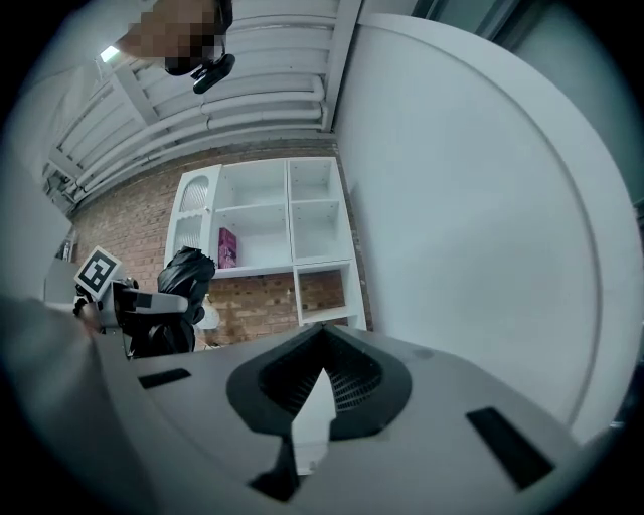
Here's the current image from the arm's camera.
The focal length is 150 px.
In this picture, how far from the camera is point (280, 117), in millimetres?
1025 millimetres

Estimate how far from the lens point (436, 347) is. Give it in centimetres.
43 centimetres

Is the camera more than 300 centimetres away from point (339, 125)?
nope

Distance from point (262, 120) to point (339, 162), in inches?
32 inches

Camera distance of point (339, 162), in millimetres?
1314 millimetres

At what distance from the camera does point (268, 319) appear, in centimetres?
92 centimetres

